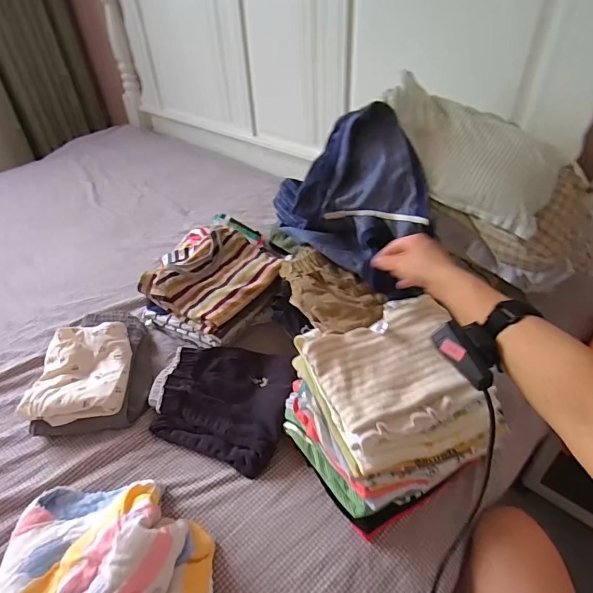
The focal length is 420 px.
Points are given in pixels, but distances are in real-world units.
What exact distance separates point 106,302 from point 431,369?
69.7 cm

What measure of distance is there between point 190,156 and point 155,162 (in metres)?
0.12

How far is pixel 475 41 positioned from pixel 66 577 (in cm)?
106.9

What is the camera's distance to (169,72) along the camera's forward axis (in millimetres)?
1456

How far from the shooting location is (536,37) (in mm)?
726

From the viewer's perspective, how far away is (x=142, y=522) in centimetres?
46.6

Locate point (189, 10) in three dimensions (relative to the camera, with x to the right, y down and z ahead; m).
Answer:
(-0.317, -0.845, 1.231)

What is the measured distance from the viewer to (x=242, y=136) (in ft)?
4.53

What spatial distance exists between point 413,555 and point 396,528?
1.37 inches

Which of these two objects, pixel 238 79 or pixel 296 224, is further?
pixel 238 79

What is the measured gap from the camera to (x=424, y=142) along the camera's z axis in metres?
0.73

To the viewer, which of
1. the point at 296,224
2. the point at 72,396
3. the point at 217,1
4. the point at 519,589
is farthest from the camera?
the point at 217,1

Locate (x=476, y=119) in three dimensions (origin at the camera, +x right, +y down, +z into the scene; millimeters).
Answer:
(313, -308, 723)

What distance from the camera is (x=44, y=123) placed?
1783mm

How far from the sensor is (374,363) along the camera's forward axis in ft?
1.86

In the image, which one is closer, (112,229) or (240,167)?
(112,229)

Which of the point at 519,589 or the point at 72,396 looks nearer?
the point at 519,589

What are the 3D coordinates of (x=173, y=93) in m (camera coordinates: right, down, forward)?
(-0.442, -0.730, 1.499)

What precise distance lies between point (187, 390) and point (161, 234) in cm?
58.4

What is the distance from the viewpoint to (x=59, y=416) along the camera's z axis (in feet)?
2.11

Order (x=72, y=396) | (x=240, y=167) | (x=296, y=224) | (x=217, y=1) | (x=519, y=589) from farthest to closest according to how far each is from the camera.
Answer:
1. (x=240, y=167)
2. (x=217, y=1)
3. (x=296, y=224)
4. (x=72, y=396)
5. (x=519, y=589)

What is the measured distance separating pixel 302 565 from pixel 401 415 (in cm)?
22.4

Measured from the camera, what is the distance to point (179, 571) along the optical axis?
1.596 ft
